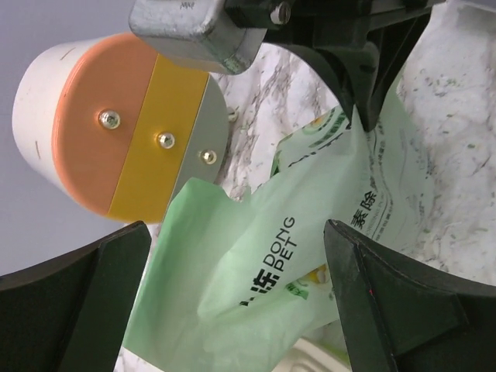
Give me the range from the camera to the soft mint-green plastic bag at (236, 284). I need it in centimetres.
18.0 centimeters
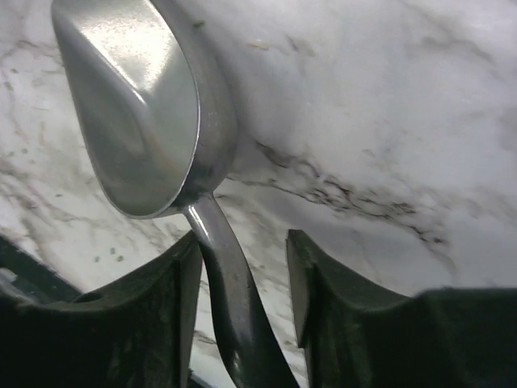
Give me the range from the camera to the grey metal scoop. I need it in centimetres.
12.7 centimeters
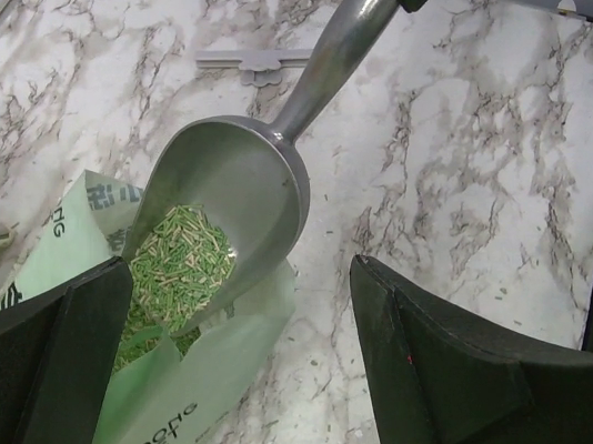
Give me the range from the camera to the grey metal scoop. I need it in centimetres.
20.3 centimeters
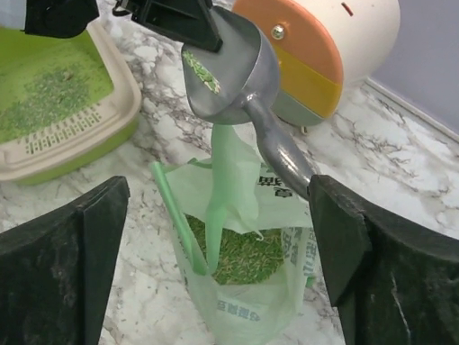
Give me the range from the camera to the mint-green litter bag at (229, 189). I need it in centimetres.
35.6 centimeters
